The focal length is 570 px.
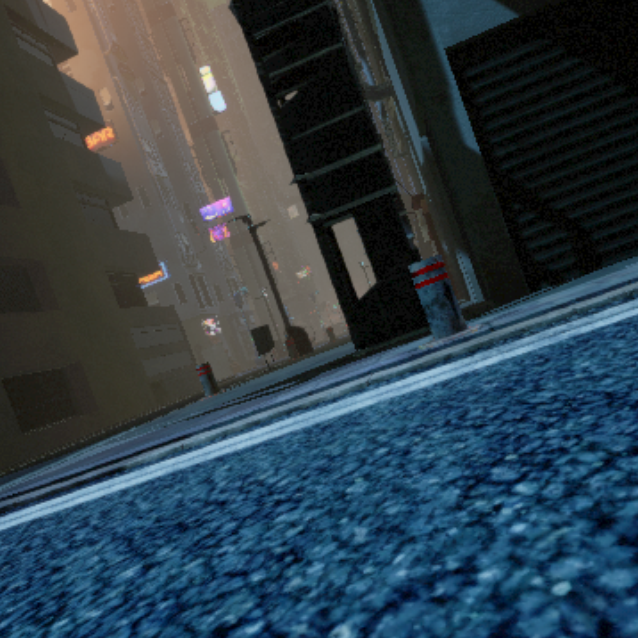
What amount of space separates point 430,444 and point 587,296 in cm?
236

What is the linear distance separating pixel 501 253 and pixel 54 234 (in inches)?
616

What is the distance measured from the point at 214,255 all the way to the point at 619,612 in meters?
40.9

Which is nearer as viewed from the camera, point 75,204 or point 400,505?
point 400,505

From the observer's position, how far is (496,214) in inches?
218

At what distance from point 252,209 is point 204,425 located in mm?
66131

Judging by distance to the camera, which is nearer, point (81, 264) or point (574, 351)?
point (574, 351)

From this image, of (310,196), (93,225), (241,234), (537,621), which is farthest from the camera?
(241,234)

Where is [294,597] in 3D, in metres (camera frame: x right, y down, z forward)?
(-0.03, 0.42, 0.85)

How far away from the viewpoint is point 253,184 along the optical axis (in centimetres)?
7368

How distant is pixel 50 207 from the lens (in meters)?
18.1

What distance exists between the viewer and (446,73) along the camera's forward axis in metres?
5.58

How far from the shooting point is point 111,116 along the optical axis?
35109mm

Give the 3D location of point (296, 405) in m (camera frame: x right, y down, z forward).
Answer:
(-0.13, 0.53, 3.46)

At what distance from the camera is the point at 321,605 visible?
79 centimetres

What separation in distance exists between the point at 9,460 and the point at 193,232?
96.0ft

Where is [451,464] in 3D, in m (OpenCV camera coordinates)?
(0.29, 0.32, 1.21)

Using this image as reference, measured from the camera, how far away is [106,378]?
1742 centimetres

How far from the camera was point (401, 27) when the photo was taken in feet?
18.5

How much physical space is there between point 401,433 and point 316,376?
3213 millimetres

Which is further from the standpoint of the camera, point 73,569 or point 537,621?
point 73,569

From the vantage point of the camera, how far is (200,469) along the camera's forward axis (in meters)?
2.46

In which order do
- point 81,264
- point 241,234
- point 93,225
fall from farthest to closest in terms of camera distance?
1. point 241,234
2. point 93,225
3. point 81,264
